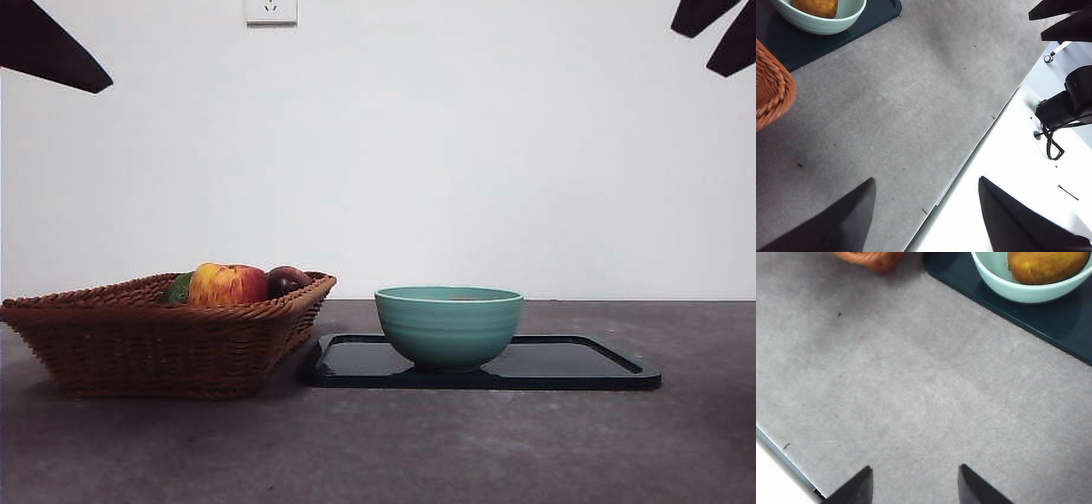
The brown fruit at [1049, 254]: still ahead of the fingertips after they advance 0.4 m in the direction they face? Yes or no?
no
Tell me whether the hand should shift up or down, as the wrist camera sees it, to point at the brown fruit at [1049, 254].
It has to go up to point at the brown fruit at [1049, 254].
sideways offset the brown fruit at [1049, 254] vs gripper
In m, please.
Probably 0.118 m right.
